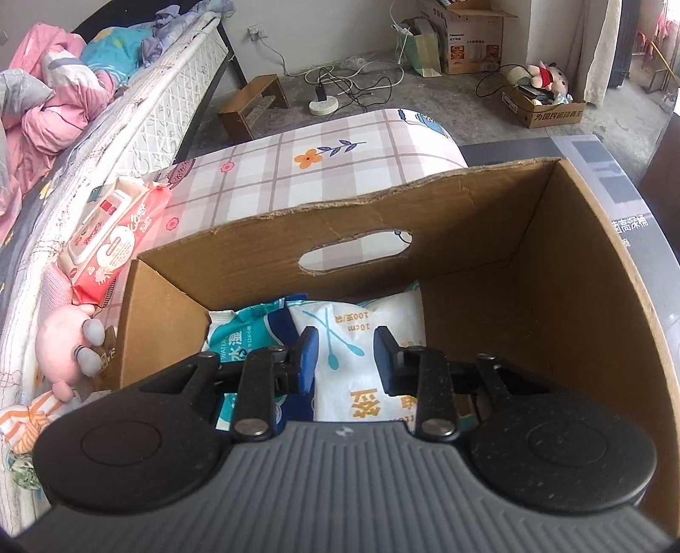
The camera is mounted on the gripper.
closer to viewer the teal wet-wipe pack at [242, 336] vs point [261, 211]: the teal wet-wipe pack at [242, 336]
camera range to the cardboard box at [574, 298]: 159 mm
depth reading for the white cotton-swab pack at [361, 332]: 188 mm
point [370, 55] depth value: 1428 mm
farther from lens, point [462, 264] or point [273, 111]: point [273, 111]
